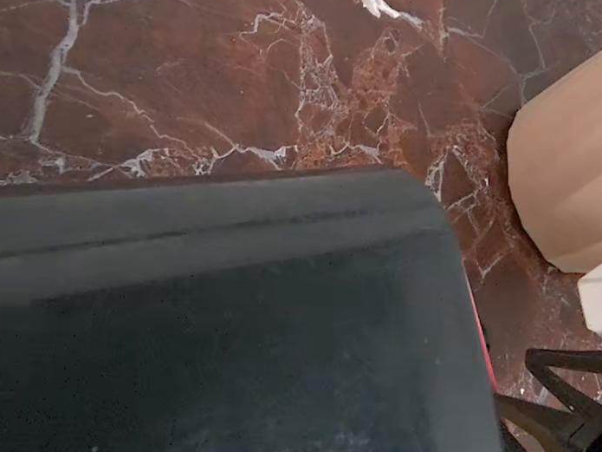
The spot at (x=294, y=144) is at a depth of 15.0 inches.
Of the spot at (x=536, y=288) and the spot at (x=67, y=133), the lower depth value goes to the spot at (x=67, y=133).
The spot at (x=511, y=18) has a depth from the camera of 21.8 inches.
